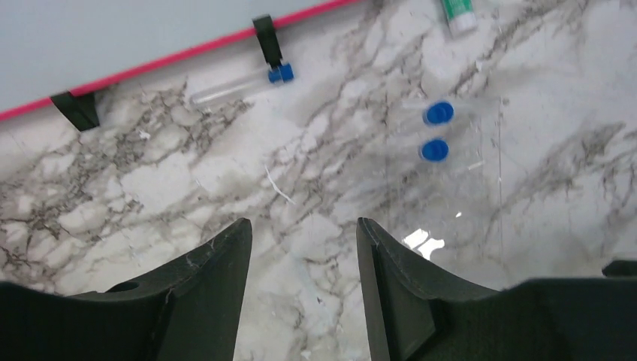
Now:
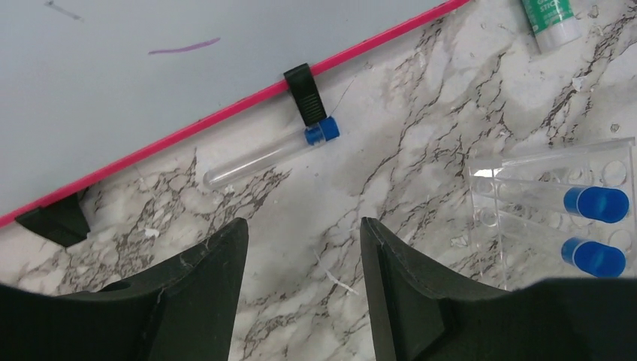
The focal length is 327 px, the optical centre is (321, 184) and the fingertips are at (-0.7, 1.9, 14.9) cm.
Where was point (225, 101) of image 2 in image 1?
[210, 35]
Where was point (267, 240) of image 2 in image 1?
[231, 152]
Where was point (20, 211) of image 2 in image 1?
[54, 96]
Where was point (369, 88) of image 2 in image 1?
[321, 48]
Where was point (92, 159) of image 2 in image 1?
[111, 64]
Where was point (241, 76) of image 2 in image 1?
[223, 17]
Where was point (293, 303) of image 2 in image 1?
[243, 204]
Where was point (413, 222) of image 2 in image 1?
[343, 153]
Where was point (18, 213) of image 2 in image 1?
[52, 97]
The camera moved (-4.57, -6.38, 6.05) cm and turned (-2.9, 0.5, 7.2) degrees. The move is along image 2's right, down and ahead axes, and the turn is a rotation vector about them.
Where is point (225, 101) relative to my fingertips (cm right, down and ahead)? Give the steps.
Match in image 1: (210, 35)
Lens distortion: small
Without the rotation = (210, 35) rotated by (2.9, -0.5, -7.2) degrees = (185, 30)
Parallax in y = 30 − 101 = -71 px
Pixels from centre = 30 − 184 = -154 px
Depth = (focal length × move down − pixels from centre × move ahead) / parallax = (327 × (-6.38) − (-154) × 6.05) / (-71) = (-2086.26 − (-931.7)) / (-71) = -1154.56 / (-71) = 16.3 cm
Right of the camera = (x − centre x) × depth / focal length = (225 − 321) × 16.3 / 327 = -4.8 cm
Down from the camera = (y − centre y) × depth / focal length = (101 − 184) × 16.3 / 327 = -4.1 cm
Offset = (right, down, depth) − fingertips = (-4.8, -4.1, 16.3) − (-0.7, 1.9, 14.9) = (-4.1, -6.0, 1.4) cm
Is that point where the fingertips would close? no
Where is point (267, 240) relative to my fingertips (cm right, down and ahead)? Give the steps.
Match in image 1: (231, 152)
Lens distortion: small
Without the rotation = (231, 152) rotated by (2.9, -0.5, -7.2) degrees = (223, 147)
Parallax in y = 147 − 240 = -93 px
Pixels from centre = 147 − 184 = -37 px
Depth = (focal length × move down − pixels from centre × move ahead) / parallax = (327 × (-6.38) − (-37) × 6.05) / (-93) = (-2086.26 − (-223.85)) / (-93) = -1862.41 / (-93) = 20.0 cm
Right of the camera = (x − centre x) × depth / focal length = (267 − 321) × 20.0 / 327 = -3.3 cm
Down from the camera = (y − centre y) × depth / focal length = (240 − 184) × 20.0 / 327 = 3.4 cm
Offset = (right, down, depth) − fingertips = (-3.3, 3.4, 20.0) − (-0.7, 1.9, 14.9) = (-2.6, 1.5, 5.1) cm
Is that point where the fingertips would close? no
